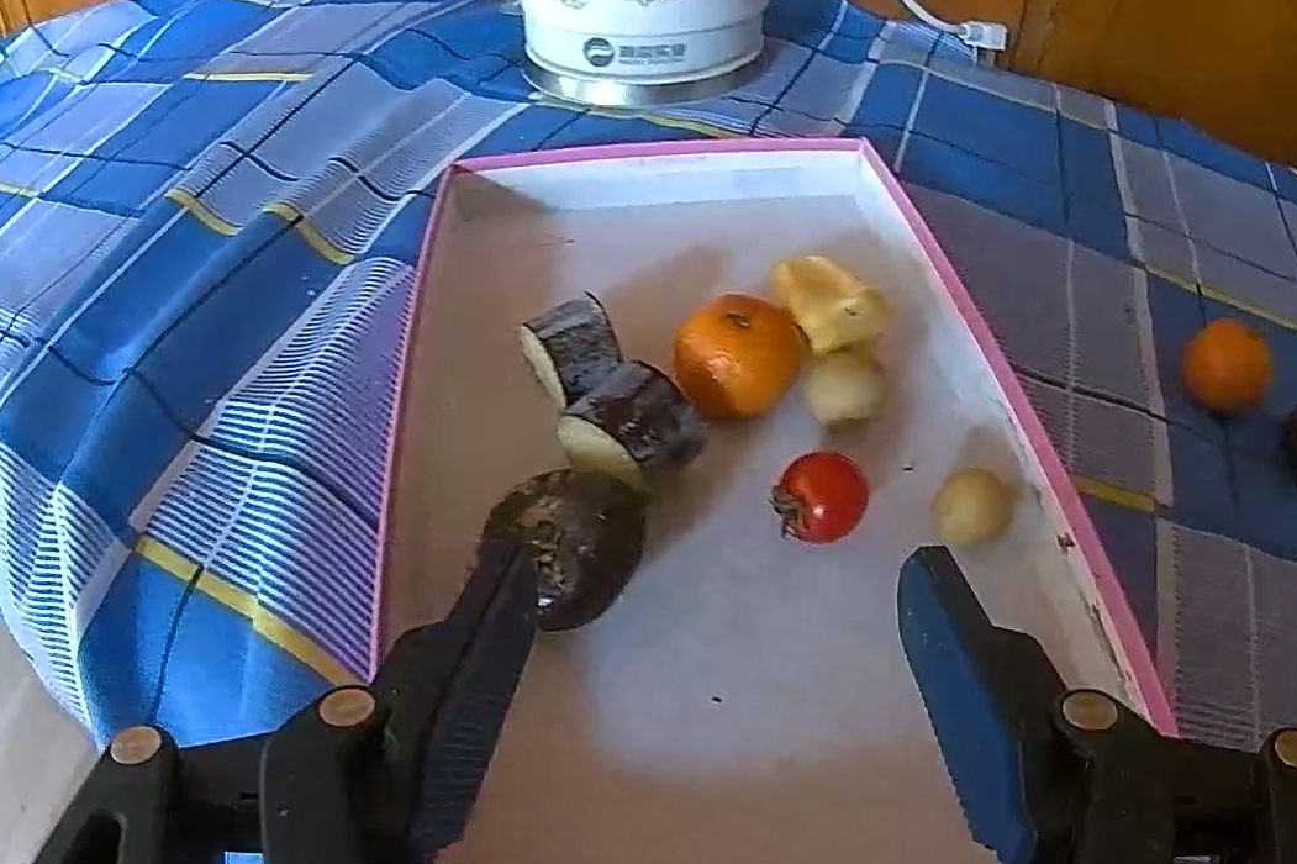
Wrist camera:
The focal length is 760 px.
Width of the red tomato at x=820, y=498 greater than 4.3 centimeters?
[a] No [b] Yes
a
Work out whether the red tomato at x=820, y=498 or the pink-rimmed box at x=717, y=797 is the more distant one.
[a] the red tomato [b] the pink-rimmed box
a
